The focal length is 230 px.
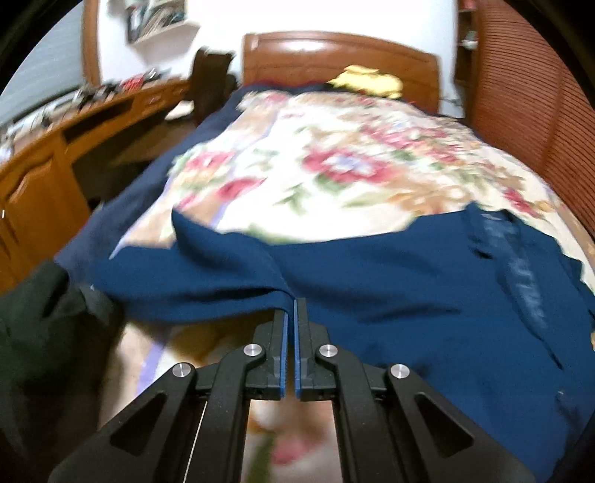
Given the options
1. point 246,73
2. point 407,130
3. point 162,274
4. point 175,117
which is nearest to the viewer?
point 162,274

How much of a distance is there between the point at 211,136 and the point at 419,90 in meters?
1.50

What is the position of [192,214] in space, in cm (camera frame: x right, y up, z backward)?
(-14.6, 5.5, -32.0)

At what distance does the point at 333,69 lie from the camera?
3.736ft

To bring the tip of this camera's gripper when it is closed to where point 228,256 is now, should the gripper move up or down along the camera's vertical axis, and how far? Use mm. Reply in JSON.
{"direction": "up", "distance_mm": 31}

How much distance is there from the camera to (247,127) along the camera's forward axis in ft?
2.22

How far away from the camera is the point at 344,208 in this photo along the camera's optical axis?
324 mm

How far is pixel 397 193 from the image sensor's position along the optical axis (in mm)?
368

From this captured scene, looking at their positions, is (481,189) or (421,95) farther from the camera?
(421,95)

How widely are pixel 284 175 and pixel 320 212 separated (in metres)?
0.12

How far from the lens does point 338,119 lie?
775 mm

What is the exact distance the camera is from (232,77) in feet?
3.71

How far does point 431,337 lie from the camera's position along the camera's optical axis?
0.557 feet

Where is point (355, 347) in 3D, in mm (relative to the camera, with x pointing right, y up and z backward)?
(56, -83, -181)

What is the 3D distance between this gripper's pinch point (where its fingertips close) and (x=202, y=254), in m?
0.08

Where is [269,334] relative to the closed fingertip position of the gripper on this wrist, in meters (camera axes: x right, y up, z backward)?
(-0.008, 0.000, 0.040)

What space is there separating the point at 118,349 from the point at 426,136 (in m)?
1.03

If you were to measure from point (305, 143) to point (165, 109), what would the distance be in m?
1.20

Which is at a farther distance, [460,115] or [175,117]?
[460,115]

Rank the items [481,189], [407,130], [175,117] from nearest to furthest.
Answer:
[481,189] → [407,130] → [175,117]

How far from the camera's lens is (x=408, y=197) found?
36.3 centimetres

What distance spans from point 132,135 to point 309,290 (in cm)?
133.4

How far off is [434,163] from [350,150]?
0.799 ft

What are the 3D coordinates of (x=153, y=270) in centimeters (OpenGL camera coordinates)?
(-12.2, -1.7, -17.8)

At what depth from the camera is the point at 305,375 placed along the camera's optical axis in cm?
6.8

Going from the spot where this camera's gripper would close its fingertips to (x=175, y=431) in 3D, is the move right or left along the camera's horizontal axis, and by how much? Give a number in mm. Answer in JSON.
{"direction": "left", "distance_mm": 31}

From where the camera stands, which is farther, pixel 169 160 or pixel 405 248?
pixel 169 160
